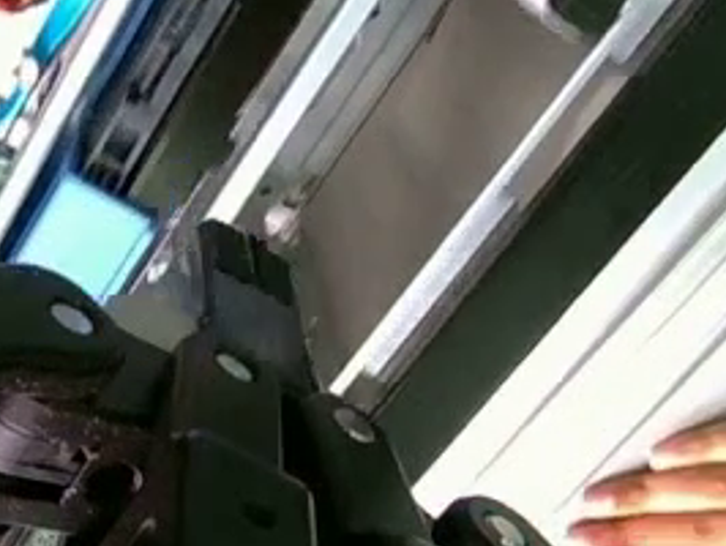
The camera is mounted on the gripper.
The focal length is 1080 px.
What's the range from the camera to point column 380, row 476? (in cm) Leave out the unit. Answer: 12.3
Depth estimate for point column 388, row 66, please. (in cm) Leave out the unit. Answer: 37.6
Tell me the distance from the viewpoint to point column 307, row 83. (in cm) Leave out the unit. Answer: 21.5
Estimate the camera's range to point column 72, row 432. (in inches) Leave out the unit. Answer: 4.3
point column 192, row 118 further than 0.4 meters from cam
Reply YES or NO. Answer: NO
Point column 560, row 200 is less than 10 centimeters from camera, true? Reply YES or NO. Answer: NO
